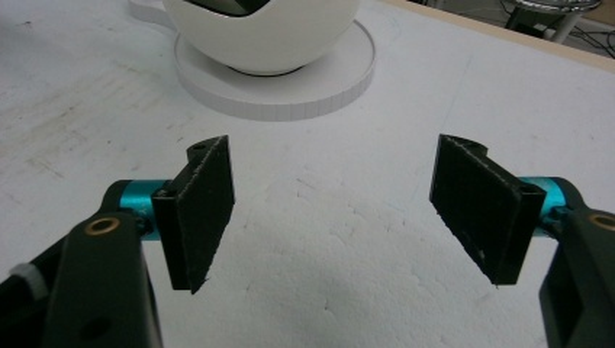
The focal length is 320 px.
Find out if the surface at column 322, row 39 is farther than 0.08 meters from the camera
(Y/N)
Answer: Y
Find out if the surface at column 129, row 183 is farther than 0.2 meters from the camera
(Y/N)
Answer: N
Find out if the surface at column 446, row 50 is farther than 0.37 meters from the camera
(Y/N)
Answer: N
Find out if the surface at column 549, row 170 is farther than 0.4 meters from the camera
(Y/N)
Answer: N
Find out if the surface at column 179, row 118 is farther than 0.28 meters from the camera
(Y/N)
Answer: N
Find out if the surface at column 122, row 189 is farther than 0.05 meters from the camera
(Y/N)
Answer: Y
